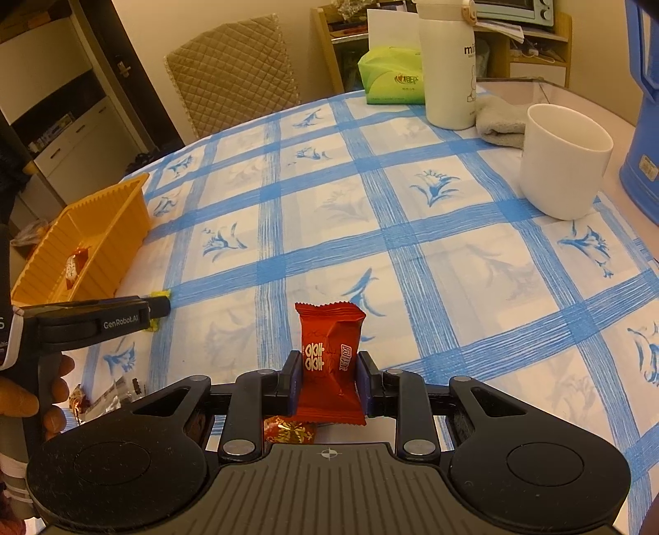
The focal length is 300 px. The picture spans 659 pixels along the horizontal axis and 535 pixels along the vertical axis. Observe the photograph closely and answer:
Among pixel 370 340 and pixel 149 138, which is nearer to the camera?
pixel 370 340

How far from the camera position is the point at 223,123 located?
991 millimetres

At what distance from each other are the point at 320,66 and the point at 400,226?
1.146 meters

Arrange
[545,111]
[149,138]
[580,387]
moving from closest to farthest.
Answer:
[580,387] < [545,111] < [149,138]

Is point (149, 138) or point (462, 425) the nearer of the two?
point (462, 425)

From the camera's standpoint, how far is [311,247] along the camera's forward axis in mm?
266

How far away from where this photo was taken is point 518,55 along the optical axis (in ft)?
2.188

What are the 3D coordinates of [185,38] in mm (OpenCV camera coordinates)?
(-577, -994, 836)

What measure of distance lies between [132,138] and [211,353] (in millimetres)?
3247

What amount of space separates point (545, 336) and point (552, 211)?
0.121 meters

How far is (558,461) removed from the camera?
0.042 metres

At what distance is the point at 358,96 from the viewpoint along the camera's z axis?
450 millimetres

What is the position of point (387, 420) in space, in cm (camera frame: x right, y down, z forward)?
(3.5, 8.1, 17.0)

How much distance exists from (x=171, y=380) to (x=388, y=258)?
0.203m

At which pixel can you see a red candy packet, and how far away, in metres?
(330, 342), 0.133 metres

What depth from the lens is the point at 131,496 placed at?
36 mm

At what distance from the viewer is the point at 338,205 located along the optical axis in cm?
29.0

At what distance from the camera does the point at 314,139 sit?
0.385 metres
